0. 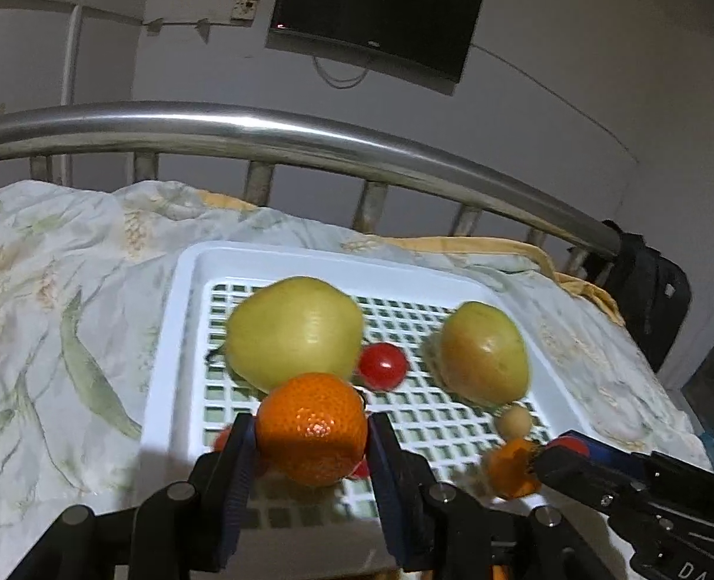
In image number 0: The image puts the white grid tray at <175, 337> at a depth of 18.9 cm.
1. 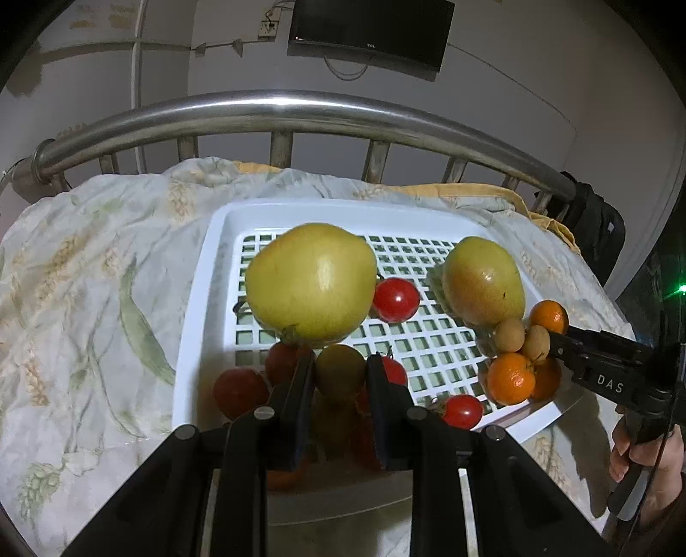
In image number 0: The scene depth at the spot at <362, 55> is 119.4 cm.
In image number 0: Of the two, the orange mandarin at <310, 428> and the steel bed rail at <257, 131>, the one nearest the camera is the orange mandarin.
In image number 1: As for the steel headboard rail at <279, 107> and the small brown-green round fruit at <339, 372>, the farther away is the steel headboard rail.
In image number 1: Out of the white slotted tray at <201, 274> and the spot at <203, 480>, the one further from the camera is the white slotted tray at <201, 274>.
